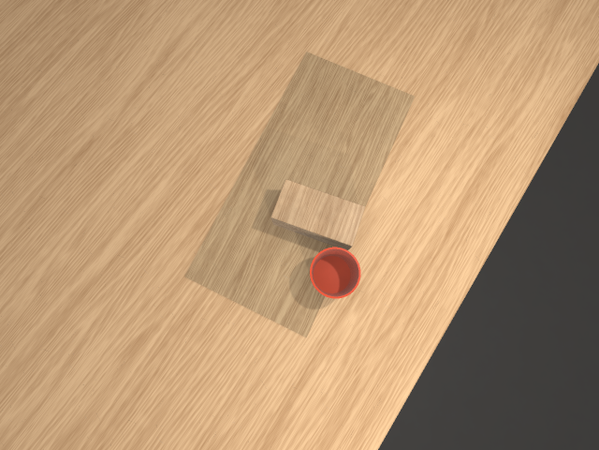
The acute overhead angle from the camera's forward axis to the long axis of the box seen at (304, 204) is 69°.
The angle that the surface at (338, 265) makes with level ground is 0°.
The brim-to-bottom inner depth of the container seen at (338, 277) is 4.7 centimeters.
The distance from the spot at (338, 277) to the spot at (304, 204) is 12.0 centimeters.
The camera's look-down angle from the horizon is 78°.
